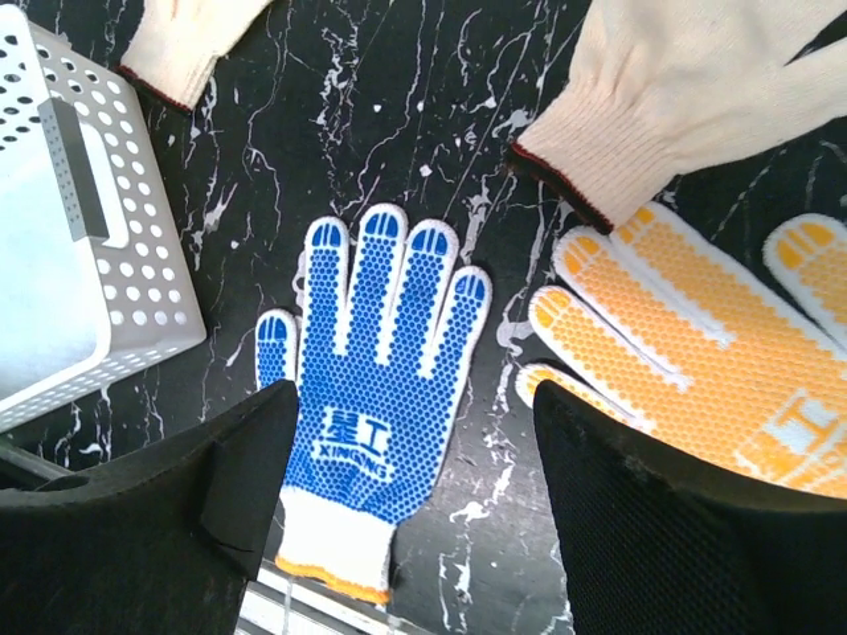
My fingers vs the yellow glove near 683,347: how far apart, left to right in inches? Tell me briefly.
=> Something like 4.8 inches to the right.
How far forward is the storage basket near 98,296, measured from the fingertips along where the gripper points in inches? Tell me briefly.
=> Approximately 4.0 inches.
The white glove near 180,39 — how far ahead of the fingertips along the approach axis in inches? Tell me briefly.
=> 10.8 inches from the fingertips.
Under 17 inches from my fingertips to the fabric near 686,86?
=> Yep
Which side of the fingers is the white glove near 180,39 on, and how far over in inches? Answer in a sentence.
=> It's 6.2 inches to the left.
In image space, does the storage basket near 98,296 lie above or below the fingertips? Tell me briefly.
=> The storage basket near 98,296 appears above the fingertips in the photo.
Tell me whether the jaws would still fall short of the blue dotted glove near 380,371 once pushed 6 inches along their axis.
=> Nope
